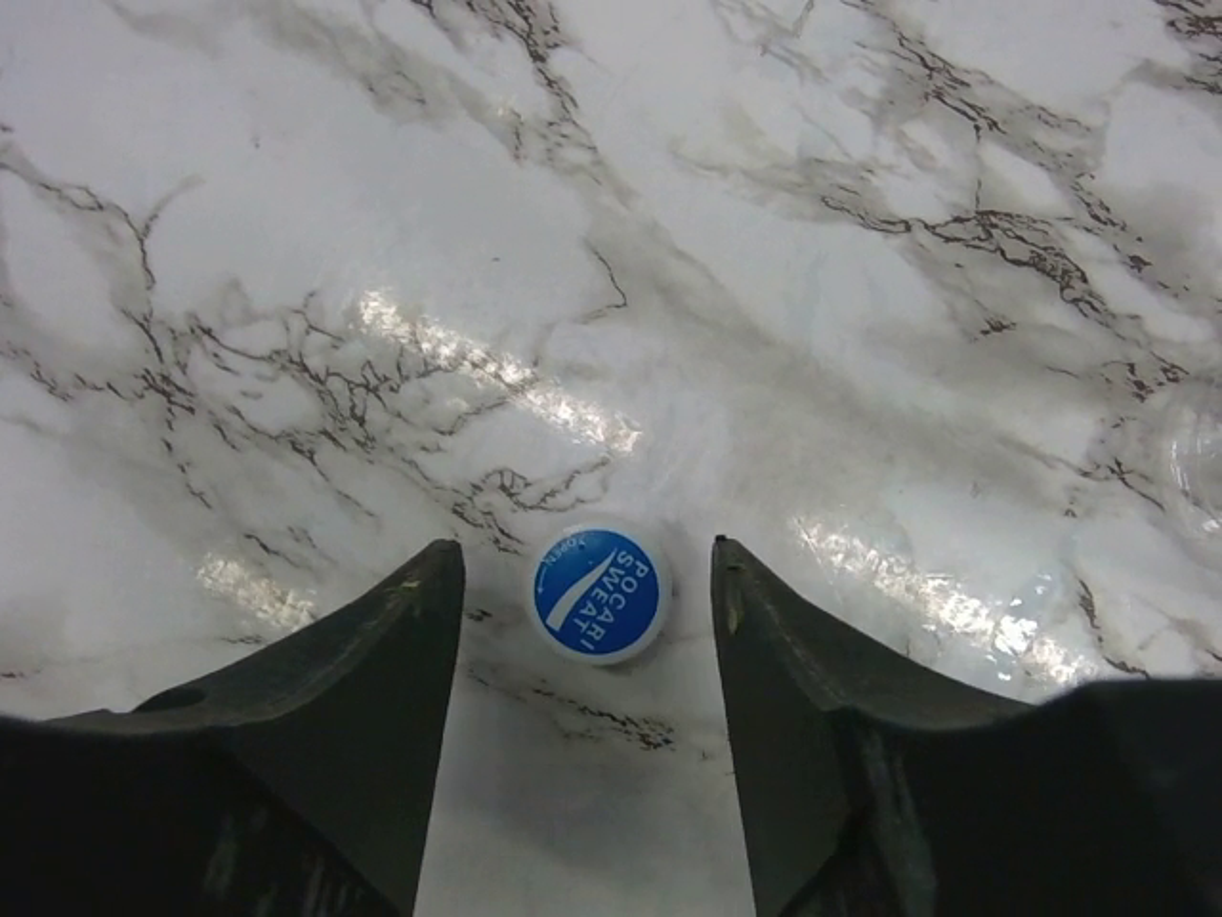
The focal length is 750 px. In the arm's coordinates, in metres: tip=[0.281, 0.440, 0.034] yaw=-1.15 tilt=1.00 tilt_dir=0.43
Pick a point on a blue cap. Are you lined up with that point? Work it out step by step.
Blue cap: pixel (600, 577)
Going straight down, the gripper lands at: (585, 561)
Error right in the image ≈ 0.003 m
Error up in the image ≈ -0.003 m
Image right, in the arm's axes = (cos(yaw), sin(yaw)) = (cos(-1.15), sin(-1.15)) = (0.408, -0.913)
Image up, in the arm's axes = (-sin(yaw), cos(yaw)) = (0.913, 0.408)
Move = error right × image right + error up × image up = 0.003 × (0.408, -0.913) + (-0.003) × (0.913, 0.408) = (-0.002, -0.004) m
Goal = tip + move = (0.281, 0.440) + (-0.002, -0.004) = (0.279, 0.436) m
Distance to move = √((-0.002)² + (-0.004)²) = 0.004 m
Lined up (within 0.02 m)? 0.004 < 0.02, so yes
